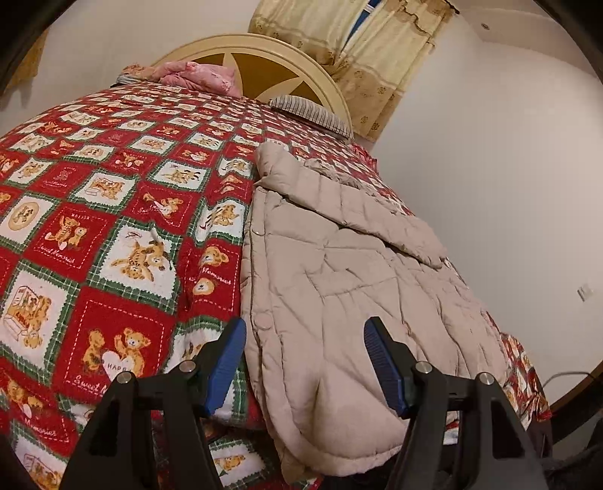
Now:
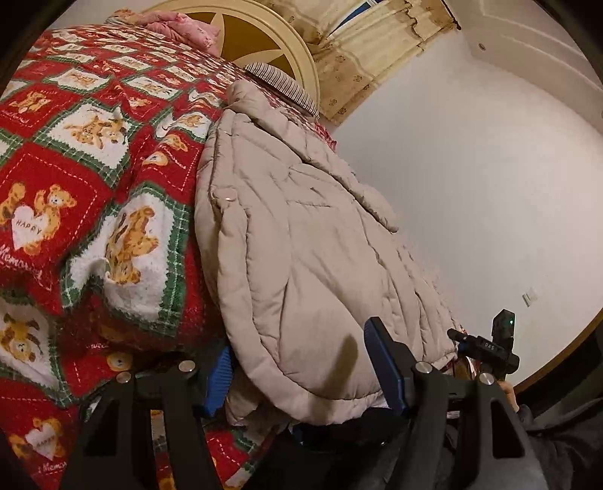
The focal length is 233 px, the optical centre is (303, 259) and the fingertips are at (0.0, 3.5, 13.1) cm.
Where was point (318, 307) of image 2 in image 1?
[345, 399]
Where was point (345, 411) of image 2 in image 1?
[368, 463]
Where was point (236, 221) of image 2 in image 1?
[272, 354]
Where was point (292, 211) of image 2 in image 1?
[326, 310]
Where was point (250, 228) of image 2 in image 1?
[284, 357]
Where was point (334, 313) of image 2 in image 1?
[360, 400]
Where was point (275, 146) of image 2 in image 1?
[309, 225]
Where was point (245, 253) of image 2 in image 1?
[282, 377]
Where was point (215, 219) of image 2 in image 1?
[258, 347]
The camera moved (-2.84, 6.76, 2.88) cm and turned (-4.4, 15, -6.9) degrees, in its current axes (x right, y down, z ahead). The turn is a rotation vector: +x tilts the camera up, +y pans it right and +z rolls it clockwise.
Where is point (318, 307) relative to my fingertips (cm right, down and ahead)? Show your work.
Same point in image 1: (345, 399)
Lens distortion: too large to triangulate
Depth by eye ≈ 12.6 cm
Right of the camera = (x − centre x) × depth / focal length = (318 − 303) × 12.6 / 233 = 0.8 cm
Down from the camera = (y − centre y) × depth / focal length = (307 − 259) × 12.6 / 233 = 2.6 cm
Offset = (right, down, depth) − fingertips = (0.8, 2.6, 12.6) − (0.0, 3.5, 13.1) = (0.8, -0.9, -0.5) cm
Between the fingers? yes
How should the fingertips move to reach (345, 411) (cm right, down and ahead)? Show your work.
Same point in image 1: (368, 463)
Lens distortion: too large to triangulate
Depth by eye ≈ 11.9 cm
Right of the camera ≈ 2.5 cm
Down from the camera ≈ 9.3 cm
Offset = (right, down, depth) − fingertips = (2.5, 9.3, 11.9) − (0.0, 3.5, 13.1) = (2.5, 5.8, -1.2) cm
Between the fingers? no
